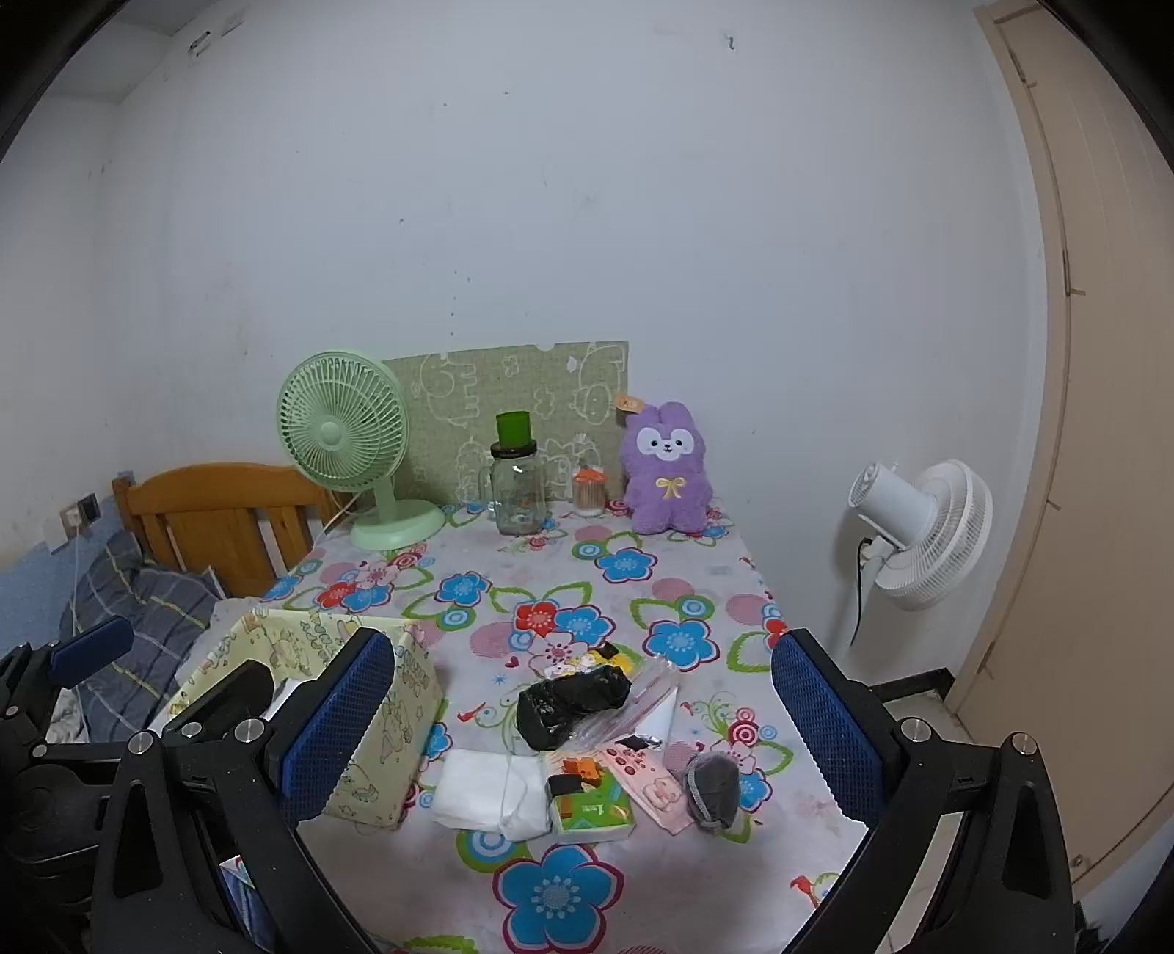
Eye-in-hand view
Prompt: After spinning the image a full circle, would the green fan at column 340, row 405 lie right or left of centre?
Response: left

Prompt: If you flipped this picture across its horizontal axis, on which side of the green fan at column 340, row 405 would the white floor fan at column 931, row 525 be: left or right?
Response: right

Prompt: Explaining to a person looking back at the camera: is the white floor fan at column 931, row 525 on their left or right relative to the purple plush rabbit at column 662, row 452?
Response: left

